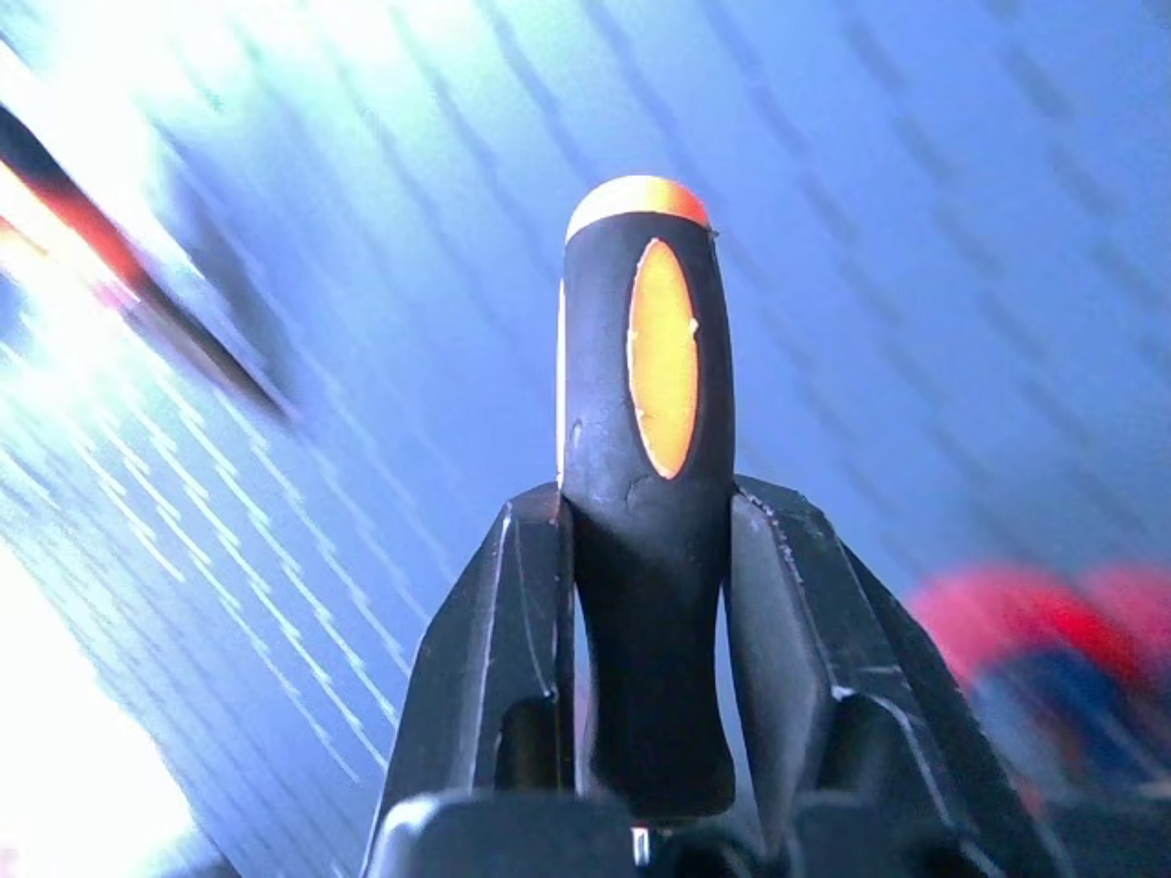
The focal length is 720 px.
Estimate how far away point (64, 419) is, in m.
0.342
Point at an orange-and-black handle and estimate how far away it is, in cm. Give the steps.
Location: (644, 348)
Endpoints: (568, 501), (729, 501)
Apparent size = 729 - 568 = 161 px
Actual size ≈ 2.1 cm
Distance = focal length * actual size / apparent size = 720 * 2.1 / 161 = 9.4 cm
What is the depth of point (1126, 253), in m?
0.169
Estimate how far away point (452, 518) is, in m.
0.274
